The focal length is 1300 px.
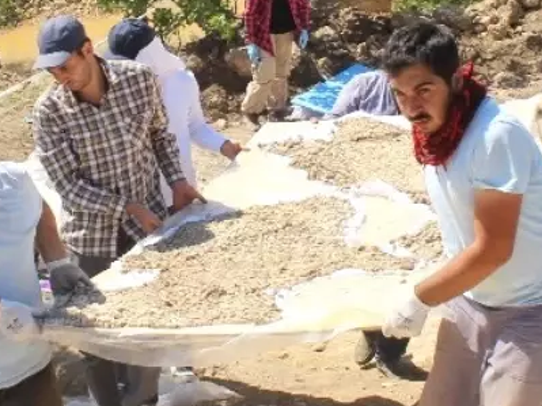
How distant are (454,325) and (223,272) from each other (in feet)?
2.78

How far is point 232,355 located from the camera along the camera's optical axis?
3915 millimetres

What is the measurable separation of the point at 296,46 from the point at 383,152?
6.71m

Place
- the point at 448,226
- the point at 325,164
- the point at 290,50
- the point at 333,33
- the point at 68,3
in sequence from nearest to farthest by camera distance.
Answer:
the point at 448,226 → the point at 325,164 → the point at 290,50 → the point at 333,33 → the point at 68,3

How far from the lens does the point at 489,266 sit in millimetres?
3368

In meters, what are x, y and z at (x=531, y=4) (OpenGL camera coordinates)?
(2.75, 2.09, -13.71)

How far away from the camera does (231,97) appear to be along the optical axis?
505 inches

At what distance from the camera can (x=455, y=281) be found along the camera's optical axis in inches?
135

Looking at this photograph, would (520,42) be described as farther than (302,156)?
Yes

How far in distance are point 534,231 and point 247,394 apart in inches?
89.8

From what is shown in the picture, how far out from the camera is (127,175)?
4686 mm

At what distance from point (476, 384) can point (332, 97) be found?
7.39 m

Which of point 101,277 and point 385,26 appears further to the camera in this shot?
point 385,26

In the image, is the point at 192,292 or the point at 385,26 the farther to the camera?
the point at 385,26

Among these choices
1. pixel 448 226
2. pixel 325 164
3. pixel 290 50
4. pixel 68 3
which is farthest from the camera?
pixel 68 3

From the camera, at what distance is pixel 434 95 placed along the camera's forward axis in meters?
3.30

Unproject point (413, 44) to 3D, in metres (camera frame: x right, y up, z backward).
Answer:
(0.36, 0.40, -3.28)

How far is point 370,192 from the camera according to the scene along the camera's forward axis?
15.9 feet

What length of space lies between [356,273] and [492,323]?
0.69m

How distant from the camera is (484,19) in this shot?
531 inches

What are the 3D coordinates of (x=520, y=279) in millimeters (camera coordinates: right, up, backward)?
(661, -199, -3487)

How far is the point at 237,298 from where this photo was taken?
406 centimetres

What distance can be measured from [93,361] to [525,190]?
78.1 inches
